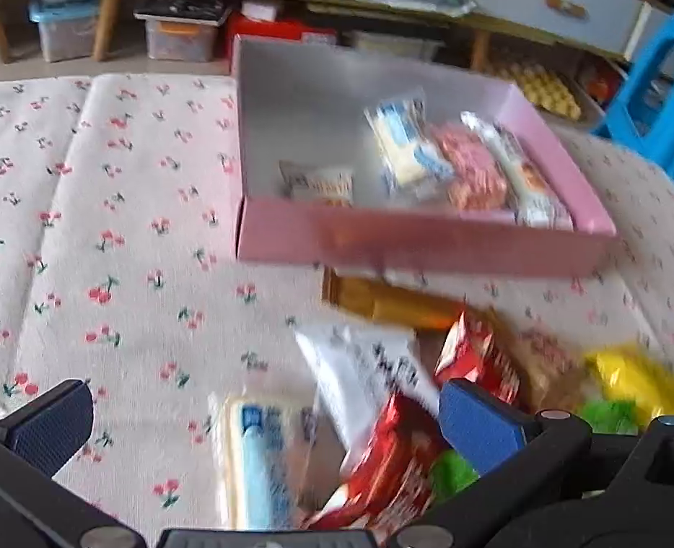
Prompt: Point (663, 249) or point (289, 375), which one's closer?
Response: Point (289, 375).

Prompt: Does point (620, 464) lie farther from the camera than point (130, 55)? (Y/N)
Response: N.

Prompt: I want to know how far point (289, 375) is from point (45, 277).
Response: ~13.7 centimeters.

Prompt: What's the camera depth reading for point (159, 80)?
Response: ~39.3 centimeters.

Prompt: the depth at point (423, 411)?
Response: ~20.9 centimeters.

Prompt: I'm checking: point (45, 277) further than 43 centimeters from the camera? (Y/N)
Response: N.

